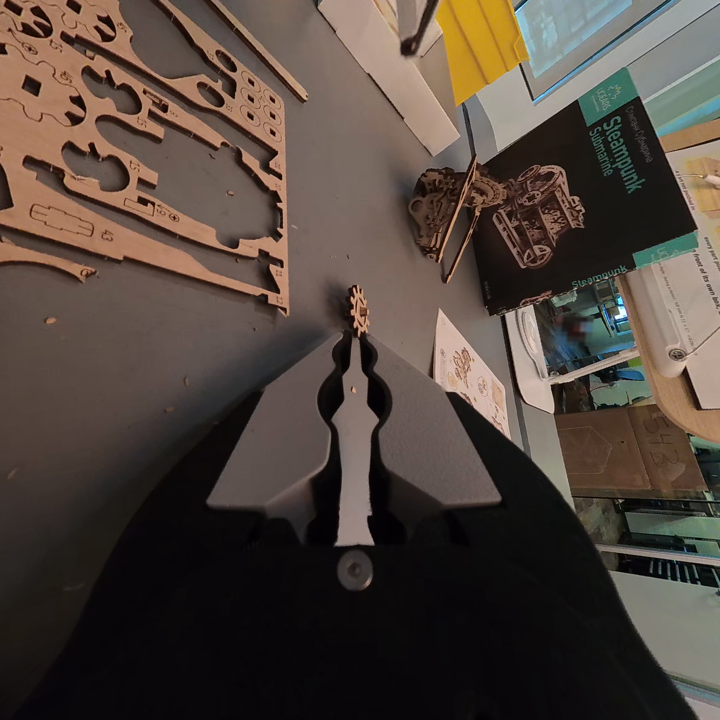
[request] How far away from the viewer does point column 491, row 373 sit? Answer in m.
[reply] Estimated at 0.32 meters.
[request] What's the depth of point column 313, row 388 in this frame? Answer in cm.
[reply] 10 centimeters or so.
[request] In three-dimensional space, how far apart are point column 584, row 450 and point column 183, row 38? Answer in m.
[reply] Straight line: 2.80 meters.
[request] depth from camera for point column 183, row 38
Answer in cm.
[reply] It's roughly 14 centimeters from the lens.
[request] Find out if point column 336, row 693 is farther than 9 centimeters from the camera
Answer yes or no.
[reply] No.
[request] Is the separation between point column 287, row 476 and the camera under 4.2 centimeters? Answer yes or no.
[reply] No.
